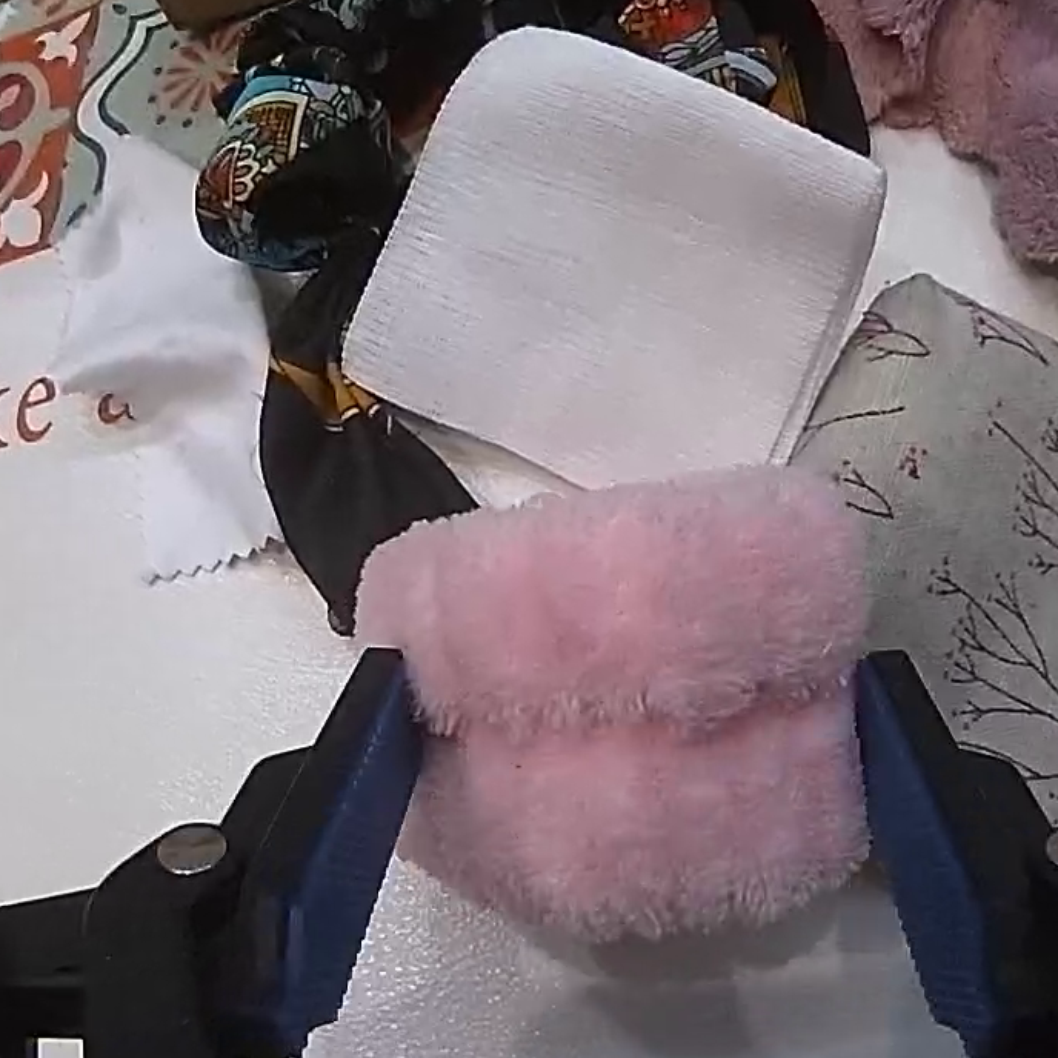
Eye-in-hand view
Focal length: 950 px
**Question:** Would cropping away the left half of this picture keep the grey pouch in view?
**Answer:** yes

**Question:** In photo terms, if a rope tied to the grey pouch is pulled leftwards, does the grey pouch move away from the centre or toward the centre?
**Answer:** toward the centre

